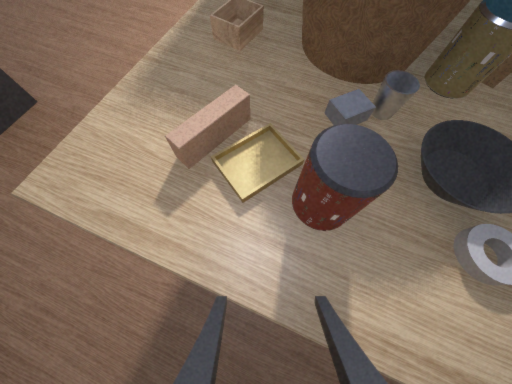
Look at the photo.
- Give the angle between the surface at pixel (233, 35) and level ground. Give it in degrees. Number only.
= 90
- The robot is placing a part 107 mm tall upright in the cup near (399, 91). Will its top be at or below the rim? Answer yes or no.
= no
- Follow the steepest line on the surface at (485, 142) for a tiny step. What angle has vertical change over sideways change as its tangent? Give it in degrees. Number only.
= 57
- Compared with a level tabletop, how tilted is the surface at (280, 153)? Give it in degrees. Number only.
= 0
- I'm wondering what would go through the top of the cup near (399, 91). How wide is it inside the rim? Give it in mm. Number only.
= 41
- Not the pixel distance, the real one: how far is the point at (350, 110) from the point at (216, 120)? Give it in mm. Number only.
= 187
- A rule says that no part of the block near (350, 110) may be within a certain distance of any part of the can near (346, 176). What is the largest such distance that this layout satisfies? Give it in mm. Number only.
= 84
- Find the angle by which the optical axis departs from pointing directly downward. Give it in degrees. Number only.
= 24
